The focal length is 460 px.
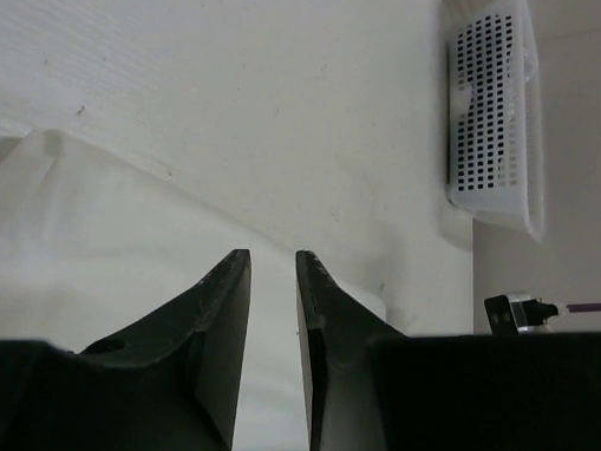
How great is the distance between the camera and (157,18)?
22.7cm

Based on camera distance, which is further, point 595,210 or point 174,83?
point 595,210

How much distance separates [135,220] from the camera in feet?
0.707

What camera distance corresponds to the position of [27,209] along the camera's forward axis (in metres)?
0.173

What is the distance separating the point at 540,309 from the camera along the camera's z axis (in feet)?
1.371

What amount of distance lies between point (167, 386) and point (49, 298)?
0.144m

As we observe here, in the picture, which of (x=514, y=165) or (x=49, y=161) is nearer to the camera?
(x=49, y=161)

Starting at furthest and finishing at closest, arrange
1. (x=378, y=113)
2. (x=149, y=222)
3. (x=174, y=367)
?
(x=378, y=113), (x=149, y=222), (x=174, y=367)

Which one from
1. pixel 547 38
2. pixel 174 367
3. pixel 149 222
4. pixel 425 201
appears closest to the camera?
pixel 174 367

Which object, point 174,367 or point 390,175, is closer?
point 174,367

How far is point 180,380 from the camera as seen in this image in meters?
0.070

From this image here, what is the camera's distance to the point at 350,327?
8.4 cm

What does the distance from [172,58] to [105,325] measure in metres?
0.138

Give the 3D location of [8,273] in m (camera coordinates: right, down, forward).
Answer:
(-0.109, 0.018, 0.167)

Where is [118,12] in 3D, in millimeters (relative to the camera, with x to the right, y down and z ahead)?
(-85, -100, 208)

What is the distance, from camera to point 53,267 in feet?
0.597

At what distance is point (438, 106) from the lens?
0.636 metres

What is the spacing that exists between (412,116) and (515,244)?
391 millimetres

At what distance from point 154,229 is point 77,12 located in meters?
0.103

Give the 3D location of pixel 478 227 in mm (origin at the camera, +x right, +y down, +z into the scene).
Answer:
(313, 3, 817)

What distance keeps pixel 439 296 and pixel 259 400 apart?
1.264 feet

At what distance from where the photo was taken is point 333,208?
1.238 ft

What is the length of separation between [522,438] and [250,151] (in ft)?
0.885
